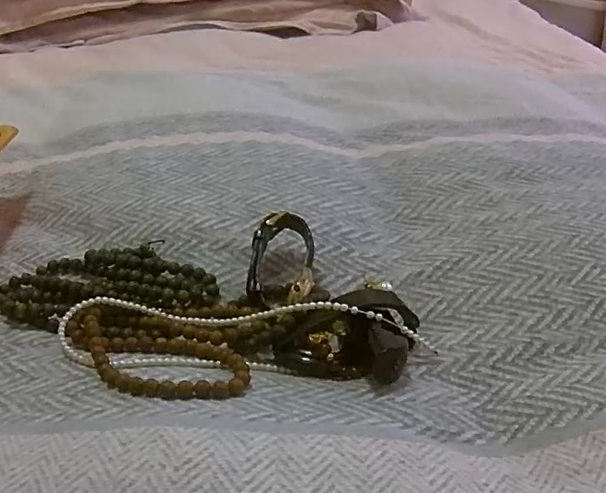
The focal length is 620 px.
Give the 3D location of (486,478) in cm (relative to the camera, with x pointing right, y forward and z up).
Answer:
(7.3, 22.5, -8.6)

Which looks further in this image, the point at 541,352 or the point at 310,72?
the point at 310,72

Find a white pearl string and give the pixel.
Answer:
(148, 307)

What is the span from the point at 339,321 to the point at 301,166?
187 millimetres

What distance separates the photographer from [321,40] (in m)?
0.897

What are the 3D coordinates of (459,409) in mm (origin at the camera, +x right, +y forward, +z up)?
(72, 276, -71)

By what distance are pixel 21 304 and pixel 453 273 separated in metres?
0.249

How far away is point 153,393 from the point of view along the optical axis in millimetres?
271

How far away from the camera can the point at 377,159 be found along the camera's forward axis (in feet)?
1.689

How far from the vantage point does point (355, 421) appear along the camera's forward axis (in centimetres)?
26.0

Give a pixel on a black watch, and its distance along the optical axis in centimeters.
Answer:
(273, 251), 38.9 centimeters

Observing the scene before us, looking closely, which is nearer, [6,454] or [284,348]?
[6,454]

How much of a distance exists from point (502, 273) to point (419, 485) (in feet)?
0.573

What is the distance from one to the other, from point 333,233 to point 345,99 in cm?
28.9

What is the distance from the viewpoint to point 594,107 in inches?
26.30

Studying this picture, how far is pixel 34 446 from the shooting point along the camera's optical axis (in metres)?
0.237

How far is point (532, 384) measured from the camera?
0.934 ft

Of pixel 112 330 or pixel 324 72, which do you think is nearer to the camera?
pixel 112 330

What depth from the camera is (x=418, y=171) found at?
47.4 cm
